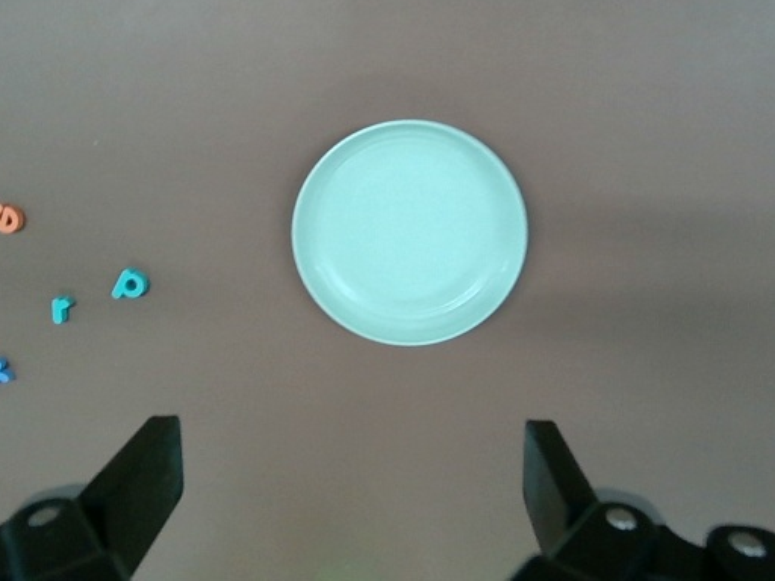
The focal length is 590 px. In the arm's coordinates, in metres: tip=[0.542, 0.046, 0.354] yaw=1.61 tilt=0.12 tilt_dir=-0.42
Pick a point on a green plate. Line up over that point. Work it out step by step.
Green plate: at (412, 221)
Going straight down, the gripper lands at: (401, 199)
Offset right in the picture ≈ 0.009 m
Offset up in the picture ≈ -0.019 m
Picture right, in the arm's axes = (cos(yaw), sin(yaw)) = (cos(1.61), sin(1.61)) = (-0.039, 0.999)
Picture up, in the arm's axes = (-sin(yaw), cos(yaw)) = (-0.999, -0.039)
Move = offset right × picture right + offset up × picture up = 0.009 × (-0.039, 0.999) + (-0.019) × (-0.999, -0.039) = (0.019, 0.010) m
New position = tip + move = (0.542, 0.046) + (0.019, 0.010) = (0.561, 0.056) m
Length of the move = √(0.019² + 0.010²) = 0.021 m
Lined up to begin with (within 0.02 m)? 0.021 ≥ 0.02, so no
